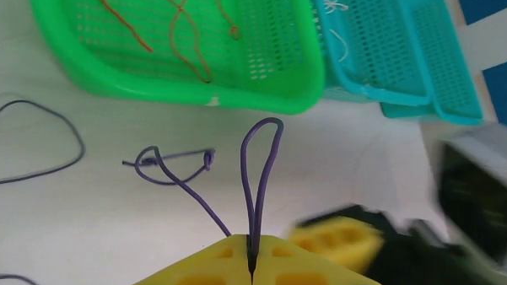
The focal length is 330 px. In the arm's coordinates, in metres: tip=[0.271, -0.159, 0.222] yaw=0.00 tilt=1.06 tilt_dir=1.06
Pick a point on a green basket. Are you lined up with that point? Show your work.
Green basket: pixel (269, 71)
Going straight down, the gripper lands at: (67, 267)
Offset right in the picture ≈ 0.159 m
Offset up in the picture ≈ 0.209 m
Picture right, in the arm's axes = (cos(yaw), sin(yaw)) = (cos(0.00), sin(0.00)) = (1.000, 0.000)
Picture up, in the arm's axes = (-sin(yaw), cos(yaw)) = (0.000, 1.000)
Move = offset right × picture right + offset up × picture up = 0.159 × (1.000, 0.000) + 0.209 × (0.000, 1.000) = (0.159, 0.209) m
Target = tip + move = (0.271, -0.159) + (0.159, 0.209) = (0.430, 0.050) m
Distance to move = √(0.159² + 0.209²) = 0.263 m
Lined up (within 0.02 m)? 0.263 ≥ 0.02, so no
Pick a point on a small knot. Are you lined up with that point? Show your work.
Small knot: pixel (209, 153)
Going straight down, the gripper lands at: (67, 267)
Offset right in the picture ≈ 0.113 m
Offset up in the picture ≈ 0.111 m
Picture right, in the arm's axes = (cos(yaw), sin(yaw)) = (cos(0.00), sin(0.00)) = (1.000, 0.000)
Picture up, in the arm's axes = (-sin(yaw), cos(yaw)) = (0.000, 1.000)
Move = offset right × picture right + offset up × picture up = 0.113 × (1.000, 0.000) + 0.111 × (0.000, 1.000) = (0.113, 0.111) m
Target = tip + move = (0.271, -0.159) + (0.113, 0.111) = (0.384, -0.048) m
Distance to move = √(0.113² + 0.111²) = 0.158 m
Lined up (within 0.02 m)? 0.158 ≥ 0.02, so no
